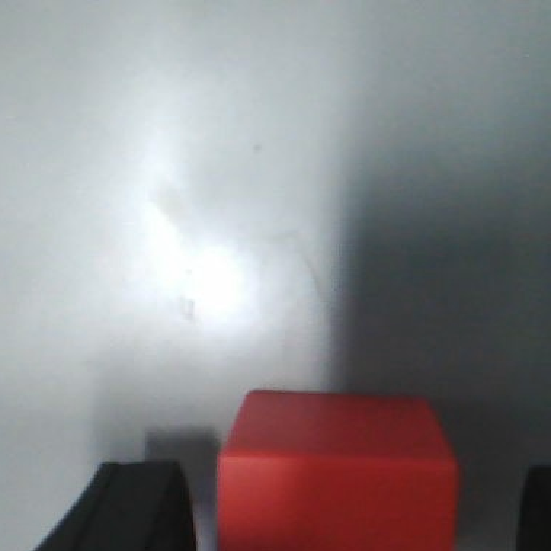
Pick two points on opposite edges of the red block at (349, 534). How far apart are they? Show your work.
Real span: about 3.7 cm
Opposite edges: (219, 531), (453, 538)
Apparent span = sqrt((453 - 219)^2 + (538 - 531)^2) = 234 px
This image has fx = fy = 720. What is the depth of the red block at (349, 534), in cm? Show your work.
Depth = focal length * real span / apparent span = 720 * 3.7 / 234 = 11.4 cm
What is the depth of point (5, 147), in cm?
14.0
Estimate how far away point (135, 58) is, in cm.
13.6
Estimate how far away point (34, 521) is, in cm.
15.5
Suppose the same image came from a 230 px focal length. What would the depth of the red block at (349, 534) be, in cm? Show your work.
Depth = focal length * real span / apparent span = 230 * 3.7 / 234 = 3.6 cm
